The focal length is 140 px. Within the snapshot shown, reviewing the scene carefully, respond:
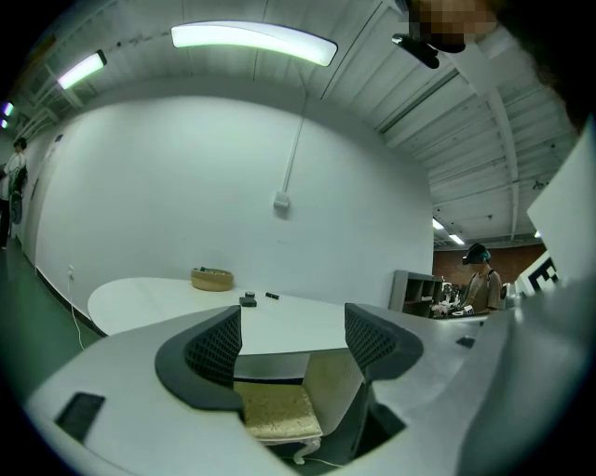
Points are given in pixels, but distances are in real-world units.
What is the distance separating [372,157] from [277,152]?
3.240ft

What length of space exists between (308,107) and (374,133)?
847 mm

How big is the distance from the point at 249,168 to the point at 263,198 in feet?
0.776

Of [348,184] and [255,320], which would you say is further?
[348,184]

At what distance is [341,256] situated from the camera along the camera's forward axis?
100.6cm

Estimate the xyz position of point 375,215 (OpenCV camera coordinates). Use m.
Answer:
(0.682, -0.203, 1.150)

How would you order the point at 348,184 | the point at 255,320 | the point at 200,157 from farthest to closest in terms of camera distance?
the point at 348,184 > the point at 200,157 > the point at 255,320

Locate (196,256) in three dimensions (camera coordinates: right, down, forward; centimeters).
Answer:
(-61.3, 10.8, 73.0)

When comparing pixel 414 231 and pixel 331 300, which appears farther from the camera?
pixel 414 231

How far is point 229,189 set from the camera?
0.817 m

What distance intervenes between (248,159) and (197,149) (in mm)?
381

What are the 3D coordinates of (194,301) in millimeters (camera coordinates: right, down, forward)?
(-405, 247, 445)

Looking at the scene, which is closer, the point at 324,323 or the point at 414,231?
the point at 324,323

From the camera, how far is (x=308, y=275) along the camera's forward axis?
0.919 meters

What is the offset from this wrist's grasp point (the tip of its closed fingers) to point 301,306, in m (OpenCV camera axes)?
(0.005, 0.304, 0.582)

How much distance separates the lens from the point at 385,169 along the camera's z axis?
1.275m

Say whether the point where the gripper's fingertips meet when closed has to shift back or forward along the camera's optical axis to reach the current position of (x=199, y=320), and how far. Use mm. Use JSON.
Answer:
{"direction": "back", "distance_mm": 47}

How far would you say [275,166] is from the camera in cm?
91.7

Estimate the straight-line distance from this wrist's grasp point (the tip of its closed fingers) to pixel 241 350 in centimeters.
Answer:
30.4

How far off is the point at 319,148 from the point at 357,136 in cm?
55.6

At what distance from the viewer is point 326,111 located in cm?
113.6

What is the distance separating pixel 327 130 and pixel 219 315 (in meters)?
1.491

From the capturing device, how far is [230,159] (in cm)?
82.9

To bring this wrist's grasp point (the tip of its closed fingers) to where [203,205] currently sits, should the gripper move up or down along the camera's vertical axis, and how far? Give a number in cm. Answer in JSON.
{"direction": "up", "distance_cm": 25.3}

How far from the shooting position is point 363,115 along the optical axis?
1.245m

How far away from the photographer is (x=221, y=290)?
640mm

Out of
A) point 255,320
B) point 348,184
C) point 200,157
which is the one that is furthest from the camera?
point 348,184
